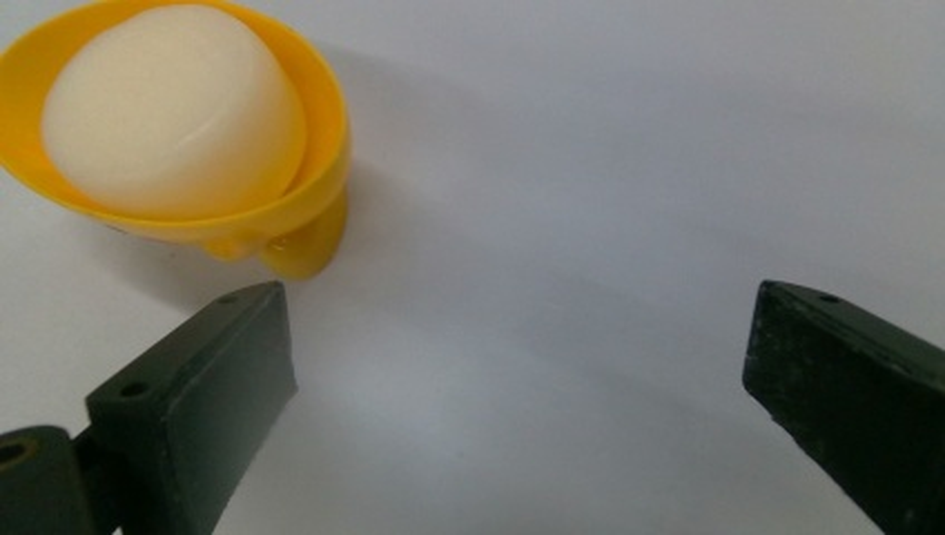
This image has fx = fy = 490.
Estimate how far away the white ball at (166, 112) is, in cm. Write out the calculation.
Real size ~ 6.6 cm
Opposite edges: (45, 112), (301, 112)
Size in pixels = 301 - 45 = 256 px
Depth = focal length * real size / size in pixels = 490 * 6.6 / 256 = 12.6 cm
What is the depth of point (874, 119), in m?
0.17
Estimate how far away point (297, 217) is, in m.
0.13
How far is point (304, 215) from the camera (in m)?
0.13
